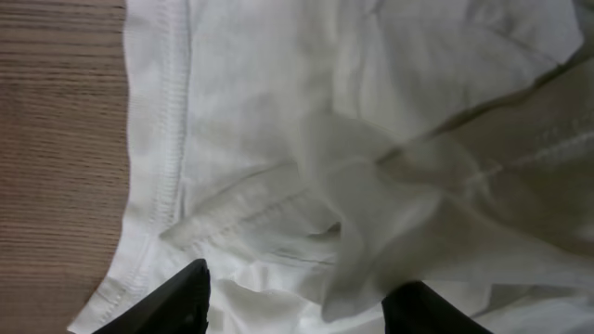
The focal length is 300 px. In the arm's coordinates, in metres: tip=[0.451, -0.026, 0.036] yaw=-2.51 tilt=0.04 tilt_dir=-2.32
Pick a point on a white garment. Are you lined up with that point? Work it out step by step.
White garment: at (285, 87)
Spot straight below the gripper: (292, 227)
Offset right in the picture ≈ -0.002 m
Offset up in the picture ≈ 0.051 m
Picture right, in the arm's axes = (cos(yaw), sin(yaw)) = (cos(-2.51), sin(-2.51)) = (-0.807, -0.590)
Picture up, in the arm's axes = (-sin(yaw), cos(yaw)) = (0.590, -0.807)
Move = offset right * picture right + offset up * picture up = -0.002 * (-0.807, -0.590) + 0.051 * (0.590, -0.807) = (0.032, -0.040) m
Goal = tip + move = (0.451, -0.026) + (0.032, -0.040) = (0.483, -0.066) m
Length of the move = sqrt(0.032^2 + (-0.040)^2) = 0.051 m
Lined up (within 0.02 m)? 0.051 >= 0.02, so no
